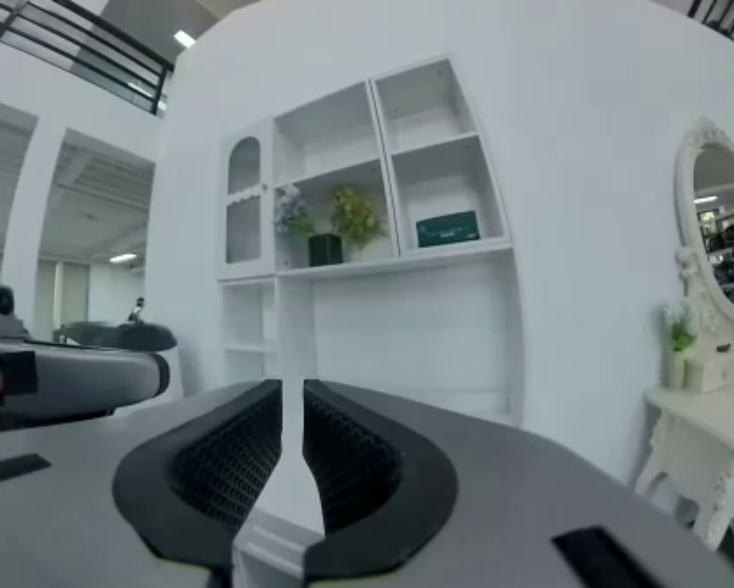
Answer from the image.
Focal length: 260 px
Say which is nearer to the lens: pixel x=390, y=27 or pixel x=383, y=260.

pixel x=383, y=260

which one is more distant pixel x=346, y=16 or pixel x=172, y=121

pixel x=172, y=121

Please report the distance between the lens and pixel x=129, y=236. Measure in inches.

118.6

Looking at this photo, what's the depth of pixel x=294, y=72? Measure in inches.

43.8

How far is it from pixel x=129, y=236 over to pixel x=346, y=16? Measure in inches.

166.2

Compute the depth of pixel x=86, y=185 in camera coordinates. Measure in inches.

60.6

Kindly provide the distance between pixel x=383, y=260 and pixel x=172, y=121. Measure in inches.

84.0

